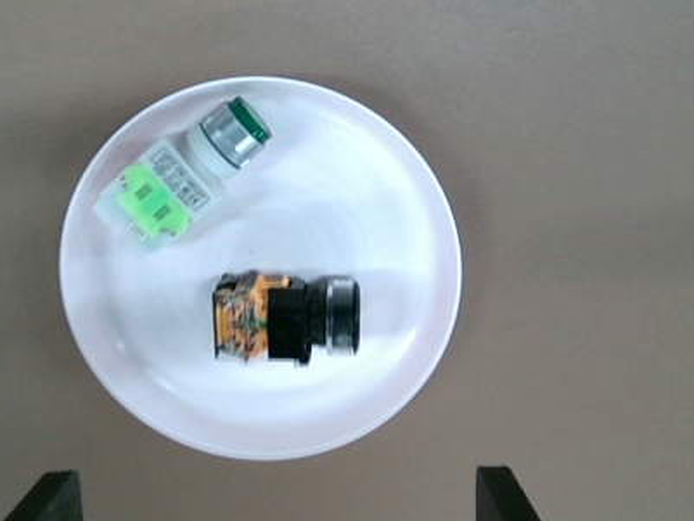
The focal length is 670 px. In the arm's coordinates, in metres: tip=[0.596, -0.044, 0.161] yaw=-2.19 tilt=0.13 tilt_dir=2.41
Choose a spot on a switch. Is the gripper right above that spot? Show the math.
Switch: at (284, 315)
Spot straight below the gripper: (299, 289)
Gap right in the image ~ -0.006 m
Gap up in the image ~ -0.010 m
Image right, in the arm's axes = (cos(yaw), sin(yaw)) = (cos(-2.19), sin(-2.19)) = (-0.580, -0.814)
Image up, in the arm's axes = (-sin(yaw), cos(yaw)) = (0.814, -0.580)
Move = gap right * image right + gap up * image up = -0.006 * (-0.580, -0.814) + (-0.010) * (0.814, -0.580) = (-0.005, 0.011) m
Goal = tip + move = (0.596, -0.044) + (-0.005, 0.011) = (0.591, -0.033) m
Distance to move = sqrt((-0.005)**2 + 0.011**2) = 0.012 m
Lined up (within 0.02 m)? 0.012 < 0.02, so yes
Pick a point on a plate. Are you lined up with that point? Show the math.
Plate: at (424, 338)
Spot straight below the gripper: (299, 289)
Gap right in the image ~ 0.060 m
Gap up in the image ~ -0.029 m
Image right, in the arm's axes = (cos(yaw), sin(yaw)) = (cos(-2.19), sin(-2.19)) = (-0.580, -0.814)
Image up, in the arm's axes = (-sin(yaw), cos(yaw)) = (0.814, -0.580)
Move = gap right * image right + gap up * image up = 0.060 * (-0.580, -0.814) + (-0.029) * (0.814, -0.580) = (-0.058, -0.032) m
Goal = tip + move = (0.596, -0.044) + (-0.058, -0.032) = (0.538, -0.076) m
Distance to move = sqrt((-0.058)**2 + (-0.032)**2) = 0.066 m
Lined up (within 0.02 m)? 0.066 >= 0.02, so no
